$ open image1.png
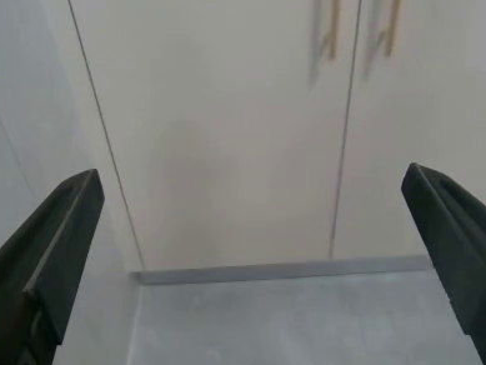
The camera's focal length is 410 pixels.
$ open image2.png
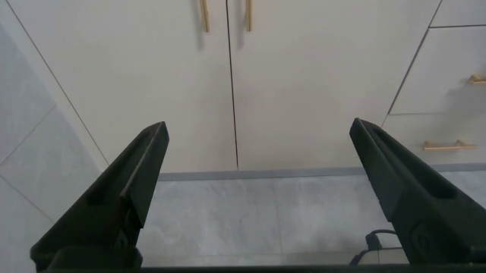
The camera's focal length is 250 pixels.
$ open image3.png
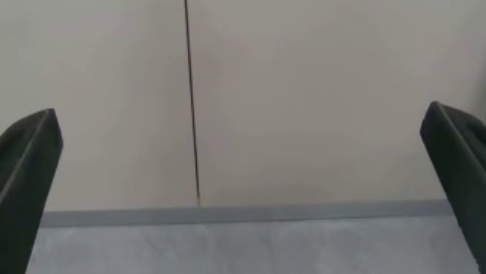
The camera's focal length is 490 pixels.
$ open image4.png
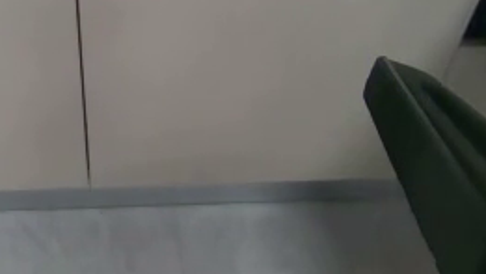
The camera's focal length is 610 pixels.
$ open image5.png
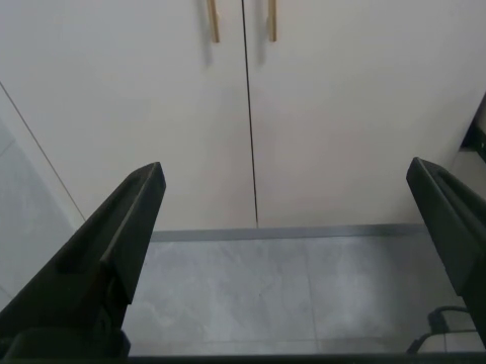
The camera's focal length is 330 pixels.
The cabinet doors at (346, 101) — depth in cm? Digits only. 54.9
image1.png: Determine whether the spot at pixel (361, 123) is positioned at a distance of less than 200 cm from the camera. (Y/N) Y
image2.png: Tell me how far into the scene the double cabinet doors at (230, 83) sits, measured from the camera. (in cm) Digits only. 57.0
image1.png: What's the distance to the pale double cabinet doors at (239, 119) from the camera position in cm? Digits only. 66.5
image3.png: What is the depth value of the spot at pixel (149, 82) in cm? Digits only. 60.8
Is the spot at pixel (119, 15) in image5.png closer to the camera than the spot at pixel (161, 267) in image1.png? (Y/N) Y
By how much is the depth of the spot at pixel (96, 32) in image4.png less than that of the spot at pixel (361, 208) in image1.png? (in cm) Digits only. 20.3
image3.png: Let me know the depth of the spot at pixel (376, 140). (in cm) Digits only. 71.0
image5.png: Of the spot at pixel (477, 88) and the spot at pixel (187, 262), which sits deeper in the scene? spot at pixel (187, 262)
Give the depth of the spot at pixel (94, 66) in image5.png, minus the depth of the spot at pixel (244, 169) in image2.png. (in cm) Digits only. -25.7
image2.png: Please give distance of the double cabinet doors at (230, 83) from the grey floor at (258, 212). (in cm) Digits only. 43.3
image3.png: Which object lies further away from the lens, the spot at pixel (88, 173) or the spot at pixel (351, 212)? spot at pixel (351, 212)
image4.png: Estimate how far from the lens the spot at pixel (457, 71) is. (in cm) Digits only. 73.1
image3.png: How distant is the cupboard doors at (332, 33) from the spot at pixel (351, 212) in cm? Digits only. 41.2
